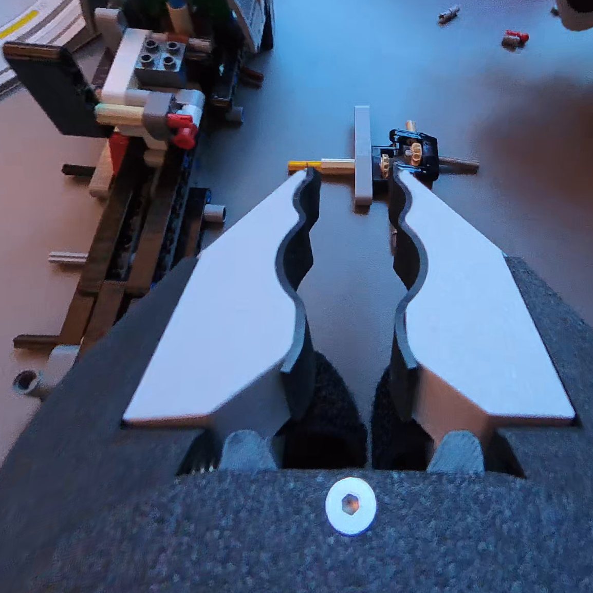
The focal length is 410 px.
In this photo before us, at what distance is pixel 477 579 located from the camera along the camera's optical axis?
4.8 centimetres

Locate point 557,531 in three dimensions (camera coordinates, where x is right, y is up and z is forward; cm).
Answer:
(3.1, -2.6, 5.0)

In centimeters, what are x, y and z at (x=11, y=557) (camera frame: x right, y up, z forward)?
(-3.2, -2.9, 6.1)

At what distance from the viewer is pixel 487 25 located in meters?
0.223

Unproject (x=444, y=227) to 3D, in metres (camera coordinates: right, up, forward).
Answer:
(0.038, 0.018, 0.099)

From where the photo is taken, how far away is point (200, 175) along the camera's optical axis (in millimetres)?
193

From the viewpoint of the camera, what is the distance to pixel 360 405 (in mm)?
163

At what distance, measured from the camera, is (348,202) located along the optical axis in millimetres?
188

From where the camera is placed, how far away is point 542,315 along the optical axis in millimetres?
77

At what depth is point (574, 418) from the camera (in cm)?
6.2

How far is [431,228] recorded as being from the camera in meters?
0.100

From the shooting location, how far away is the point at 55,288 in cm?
17.8
